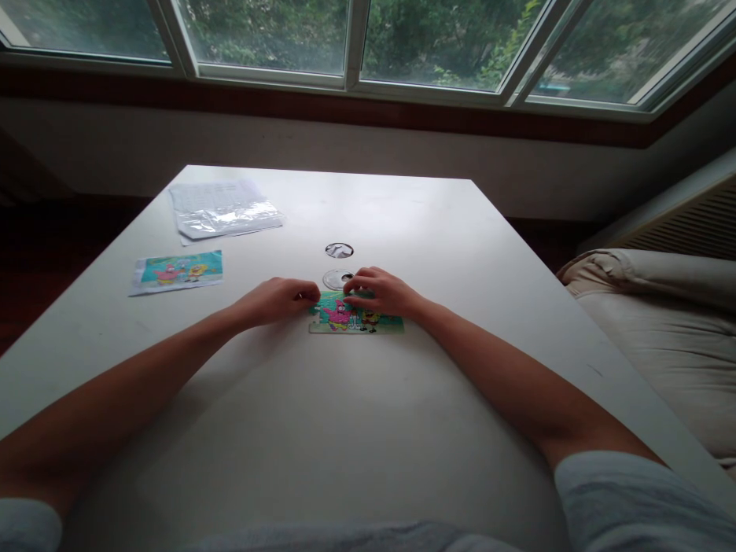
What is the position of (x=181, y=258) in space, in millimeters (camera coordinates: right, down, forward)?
(-367, -46, 447)

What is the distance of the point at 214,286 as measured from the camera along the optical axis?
416 mm

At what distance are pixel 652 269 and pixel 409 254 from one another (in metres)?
1.239

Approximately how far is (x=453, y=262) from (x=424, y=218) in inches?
7.82

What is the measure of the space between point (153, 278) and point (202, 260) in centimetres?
9.2

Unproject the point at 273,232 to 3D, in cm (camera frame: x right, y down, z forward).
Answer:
(-21.4, -13.0, 53.5)

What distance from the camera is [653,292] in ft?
3.941

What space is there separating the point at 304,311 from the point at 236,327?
0.116 meters

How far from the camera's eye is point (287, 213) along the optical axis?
588mm

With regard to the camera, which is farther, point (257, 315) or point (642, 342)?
point (642, 342)

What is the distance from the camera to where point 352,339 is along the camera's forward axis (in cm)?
37.8

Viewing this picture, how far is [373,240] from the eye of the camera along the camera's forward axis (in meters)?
0.568

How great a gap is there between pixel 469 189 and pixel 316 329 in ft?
2.479

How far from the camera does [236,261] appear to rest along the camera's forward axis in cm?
45.9

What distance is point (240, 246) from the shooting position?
48.9cm

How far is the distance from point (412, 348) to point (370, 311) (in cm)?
9.8

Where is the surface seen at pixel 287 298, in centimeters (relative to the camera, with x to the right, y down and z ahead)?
(-11.4, 4.2, 33.4)

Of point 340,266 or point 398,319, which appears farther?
point 340,266

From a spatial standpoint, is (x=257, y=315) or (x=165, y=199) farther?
(x=165, y=199)

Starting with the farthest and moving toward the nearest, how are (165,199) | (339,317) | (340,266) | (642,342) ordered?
1. (642,342)
2. (165,199)
3. (340,266)
4. (339,317)

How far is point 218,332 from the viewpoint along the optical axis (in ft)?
0.906

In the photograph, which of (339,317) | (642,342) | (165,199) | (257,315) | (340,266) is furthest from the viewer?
(642,342)

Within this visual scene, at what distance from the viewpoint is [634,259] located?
1.144m
